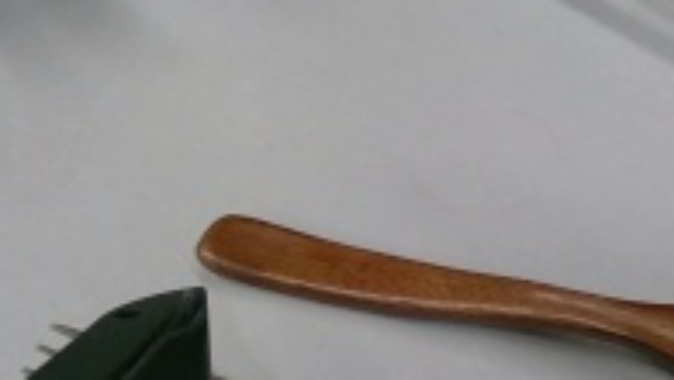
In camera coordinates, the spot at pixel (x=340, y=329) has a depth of 6.6 inches.
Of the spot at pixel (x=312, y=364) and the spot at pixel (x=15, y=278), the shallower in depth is the spot at pixel (x=312, y=364).
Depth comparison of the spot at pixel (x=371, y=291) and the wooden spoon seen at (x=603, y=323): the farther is the spot at pixel (x=371, y=291).
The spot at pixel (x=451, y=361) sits 6.1 inches from the camera.
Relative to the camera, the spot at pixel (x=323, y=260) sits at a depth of 6.8 inches.
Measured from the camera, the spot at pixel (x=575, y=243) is 6.6 inches away.
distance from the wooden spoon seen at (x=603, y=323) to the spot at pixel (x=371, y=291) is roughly 2.0 inches
